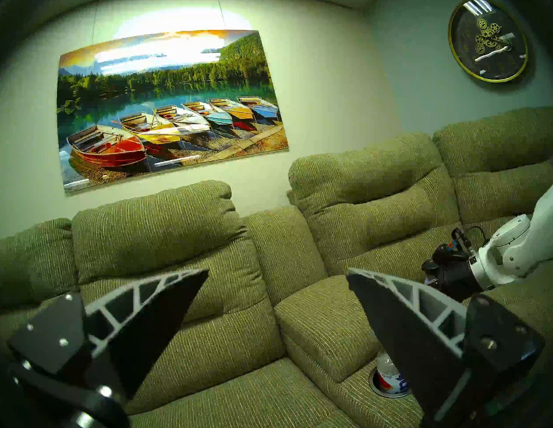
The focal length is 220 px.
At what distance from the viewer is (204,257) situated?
27.89 inches

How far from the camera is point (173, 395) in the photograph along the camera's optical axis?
51.7cm

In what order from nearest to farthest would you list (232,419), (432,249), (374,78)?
(232,419)
(432,249)
(374,78)

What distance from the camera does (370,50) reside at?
1.595m

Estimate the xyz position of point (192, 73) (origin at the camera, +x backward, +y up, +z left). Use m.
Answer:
(-1.074, 0.765, 0.454)

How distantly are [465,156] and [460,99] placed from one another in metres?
0.747

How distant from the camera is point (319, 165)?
0.922 meters

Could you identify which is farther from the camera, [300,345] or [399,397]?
[300,345]

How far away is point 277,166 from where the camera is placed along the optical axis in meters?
1.257

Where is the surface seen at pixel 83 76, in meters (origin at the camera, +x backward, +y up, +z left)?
(-0.851, 0.710, 0.999)

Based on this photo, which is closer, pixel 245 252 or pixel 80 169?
pixel 245 252

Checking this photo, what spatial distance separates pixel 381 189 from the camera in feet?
3.052

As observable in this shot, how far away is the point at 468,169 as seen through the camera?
83.4cm

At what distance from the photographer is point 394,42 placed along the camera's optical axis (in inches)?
58.02

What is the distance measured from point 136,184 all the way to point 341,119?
1322 mm

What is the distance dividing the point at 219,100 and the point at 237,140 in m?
0.244

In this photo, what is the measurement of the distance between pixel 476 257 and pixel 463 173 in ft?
2.493

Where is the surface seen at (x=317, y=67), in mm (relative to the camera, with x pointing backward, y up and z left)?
(-1383, 1006, -286)

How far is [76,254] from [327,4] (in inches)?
91.10

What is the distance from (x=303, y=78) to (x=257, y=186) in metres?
0.796

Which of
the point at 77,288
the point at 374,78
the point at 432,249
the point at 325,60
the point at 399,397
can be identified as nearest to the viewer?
the point at 399,397

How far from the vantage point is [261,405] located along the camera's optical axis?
44.9 centimetres

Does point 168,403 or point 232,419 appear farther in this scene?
point 168,403
